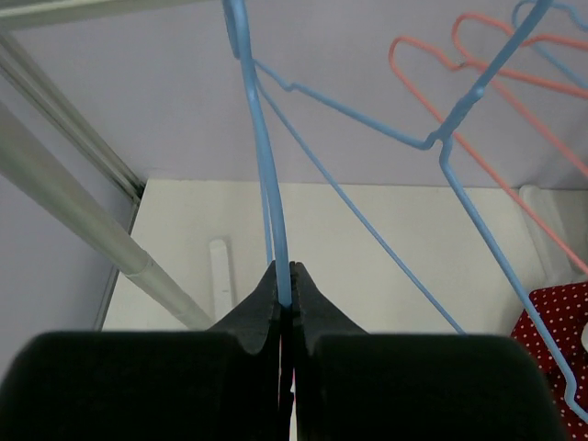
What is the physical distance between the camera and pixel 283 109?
50.6 cm

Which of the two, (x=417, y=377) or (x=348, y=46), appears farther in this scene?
(x=348, y=46)

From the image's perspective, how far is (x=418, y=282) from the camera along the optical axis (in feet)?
1.87

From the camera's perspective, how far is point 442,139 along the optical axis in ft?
1.75

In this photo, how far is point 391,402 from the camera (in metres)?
0.03

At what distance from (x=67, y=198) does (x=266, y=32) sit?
0.32m

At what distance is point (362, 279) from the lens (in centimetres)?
59.1

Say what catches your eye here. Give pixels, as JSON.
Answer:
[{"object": "bare blue hanger", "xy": [266, 175]}]

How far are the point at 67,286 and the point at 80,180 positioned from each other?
17.3cm

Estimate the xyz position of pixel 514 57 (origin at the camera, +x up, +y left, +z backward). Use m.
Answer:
(0.187, -0.245, -0.397)

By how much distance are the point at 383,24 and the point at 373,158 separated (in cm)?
24.2

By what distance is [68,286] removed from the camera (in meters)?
0.57

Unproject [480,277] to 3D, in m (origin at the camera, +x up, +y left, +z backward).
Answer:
(-0.086, -0.299, -0.574)

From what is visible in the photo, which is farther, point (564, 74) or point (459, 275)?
point (459, 275)

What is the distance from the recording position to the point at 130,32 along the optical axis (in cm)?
41.2

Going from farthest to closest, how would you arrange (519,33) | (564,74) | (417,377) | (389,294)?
(389,294), (564,74), (519,33), (417,377)

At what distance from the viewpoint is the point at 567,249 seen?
22.15 inches

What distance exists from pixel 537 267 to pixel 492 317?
0.383 feet
